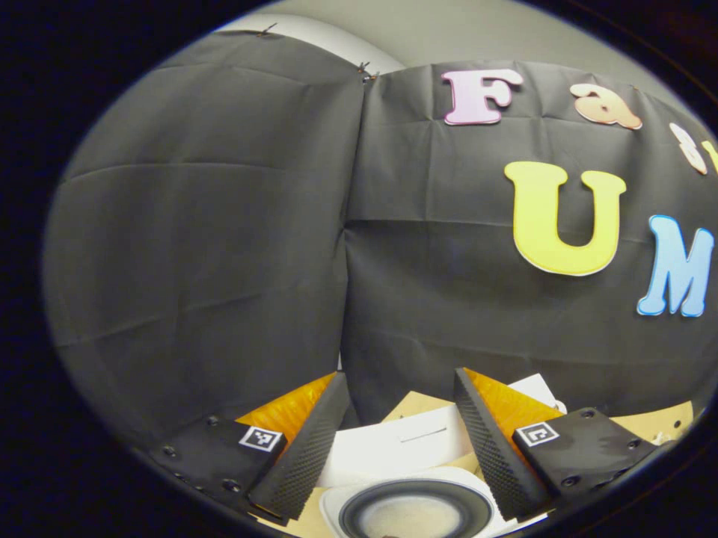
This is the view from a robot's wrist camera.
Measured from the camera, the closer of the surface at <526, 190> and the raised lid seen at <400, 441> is the raised lid seen at <400, 441>.
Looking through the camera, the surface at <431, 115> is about 658 mm away.
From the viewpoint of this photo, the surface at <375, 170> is 788 mm away.
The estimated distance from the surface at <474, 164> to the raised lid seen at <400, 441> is 738 mm.
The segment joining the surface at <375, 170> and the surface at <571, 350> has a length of 922 mm.
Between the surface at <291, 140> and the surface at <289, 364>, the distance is 826 mm.
